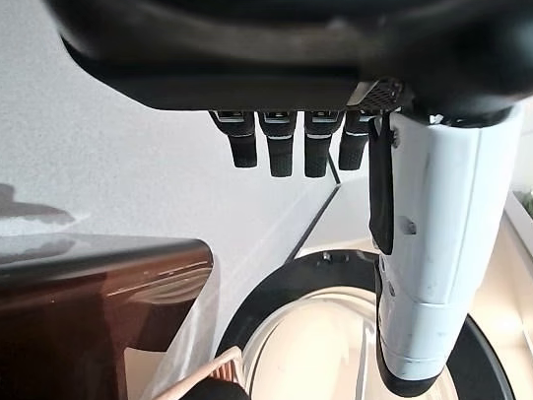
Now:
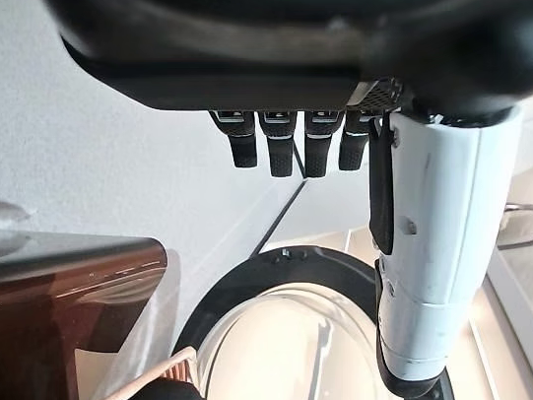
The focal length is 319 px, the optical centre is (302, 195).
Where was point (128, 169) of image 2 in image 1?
[172, 176]
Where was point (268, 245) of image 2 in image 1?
[305, 249]
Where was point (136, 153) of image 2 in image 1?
[179, 160]
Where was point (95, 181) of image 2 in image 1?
[142, 187]
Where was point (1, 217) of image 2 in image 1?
[59, 221]
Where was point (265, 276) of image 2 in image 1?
[306, 280]
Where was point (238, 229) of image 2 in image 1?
[275, 233]
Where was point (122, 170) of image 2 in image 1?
[167, 177]
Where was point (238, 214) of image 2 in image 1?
[275, 219]
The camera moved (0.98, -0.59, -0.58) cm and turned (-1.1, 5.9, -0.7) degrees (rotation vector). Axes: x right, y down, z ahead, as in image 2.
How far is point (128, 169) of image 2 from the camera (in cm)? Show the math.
In image 1: (172, 176)
Lens distortion: small
Corrected for the turn = (172, 176) rotated by (1.1, -5.9, 0.7) degrees = (132, 167)
Shift in x = 132 - 128 = 4 px, too small to triangulate
Estimated depth: about 66.3 cm
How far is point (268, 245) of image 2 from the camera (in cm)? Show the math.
In image 1: (305, 249)
Lens distortion: small
Corrected for the turn = (305, 249) rotated by (1.1, -5.9, 0.7) degrees = (271, 243)
Shift in x = 271 - 268 = 3 px, too small to triangulate
Estimated depth: about 100.6 cm
